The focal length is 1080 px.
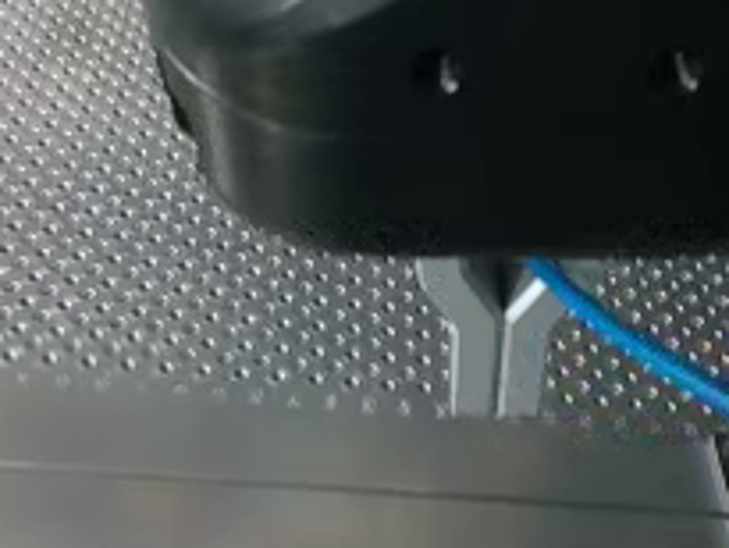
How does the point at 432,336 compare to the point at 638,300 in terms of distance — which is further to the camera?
the point at 638,300

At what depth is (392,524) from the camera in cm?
52.1

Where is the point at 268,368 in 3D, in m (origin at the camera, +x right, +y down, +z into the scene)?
(-0.052, 0.051, 0.588)

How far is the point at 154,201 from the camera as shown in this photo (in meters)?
0.678

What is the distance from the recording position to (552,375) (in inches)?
23.84

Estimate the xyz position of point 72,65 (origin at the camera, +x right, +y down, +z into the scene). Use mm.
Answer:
(-201, -143, 770)

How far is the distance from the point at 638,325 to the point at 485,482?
0.159 m

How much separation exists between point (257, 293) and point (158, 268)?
0.060 m

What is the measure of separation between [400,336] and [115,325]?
0.516ft

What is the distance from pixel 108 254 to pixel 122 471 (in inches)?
6.13

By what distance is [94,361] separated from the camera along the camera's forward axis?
579mm

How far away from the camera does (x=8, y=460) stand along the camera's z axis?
20.78 inches

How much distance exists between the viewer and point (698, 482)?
1.837 feet

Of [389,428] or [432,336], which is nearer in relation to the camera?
[389,428]

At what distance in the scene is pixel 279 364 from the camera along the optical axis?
0.590 m

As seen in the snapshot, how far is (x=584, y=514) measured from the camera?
1.763 feet

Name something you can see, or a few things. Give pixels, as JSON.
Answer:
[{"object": "thin blue cable", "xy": [716, 389]}]

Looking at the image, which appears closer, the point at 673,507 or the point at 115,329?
the point at 673,507
